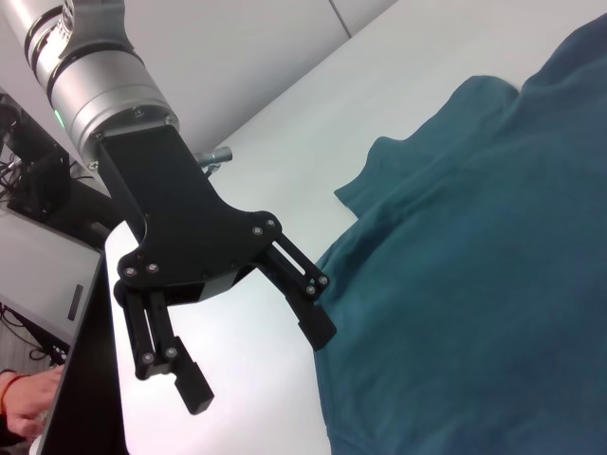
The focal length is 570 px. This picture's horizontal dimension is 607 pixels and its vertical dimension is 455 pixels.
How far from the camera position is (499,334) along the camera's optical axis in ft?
1.137

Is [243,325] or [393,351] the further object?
[243,325]

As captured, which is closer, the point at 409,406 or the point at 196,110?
the point at 409,406

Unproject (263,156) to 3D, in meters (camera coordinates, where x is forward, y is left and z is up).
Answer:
(0.692, 0.056, 0.089)

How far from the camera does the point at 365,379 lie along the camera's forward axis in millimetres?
377

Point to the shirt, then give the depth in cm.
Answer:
(493, 284), 37.2 cm

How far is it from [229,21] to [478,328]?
558mm

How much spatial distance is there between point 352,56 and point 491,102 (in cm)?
29.5

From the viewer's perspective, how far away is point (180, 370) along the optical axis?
8.65 inches

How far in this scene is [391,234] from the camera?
0.449 metres

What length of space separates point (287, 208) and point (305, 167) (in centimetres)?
6.1

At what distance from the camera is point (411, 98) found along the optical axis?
59.0 cm

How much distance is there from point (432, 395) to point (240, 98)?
57.1cm

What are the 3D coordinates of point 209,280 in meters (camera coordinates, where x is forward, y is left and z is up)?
(0.242, 0.042, -0.021)

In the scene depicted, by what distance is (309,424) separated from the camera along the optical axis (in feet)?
1.245

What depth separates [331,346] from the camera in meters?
0.411

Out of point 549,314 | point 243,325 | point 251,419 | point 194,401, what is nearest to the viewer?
point 194,401

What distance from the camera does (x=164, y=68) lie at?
75.5 centimetres
